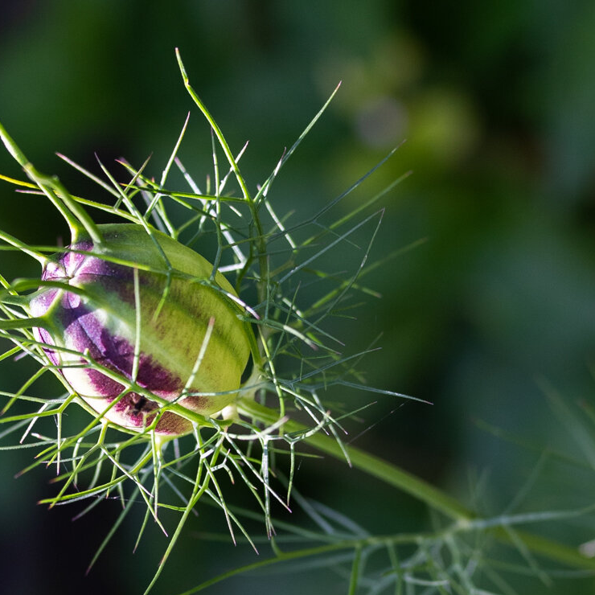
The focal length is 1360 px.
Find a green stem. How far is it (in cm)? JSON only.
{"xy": [366, 463], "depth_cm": 13.2}
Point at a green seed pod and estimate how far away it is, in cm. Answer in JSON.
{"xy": [143, 327], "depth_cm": 12.0}
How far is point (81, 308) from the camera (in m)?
0.119
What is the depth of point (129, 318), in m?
0.119
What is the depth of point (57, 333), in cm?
12.1
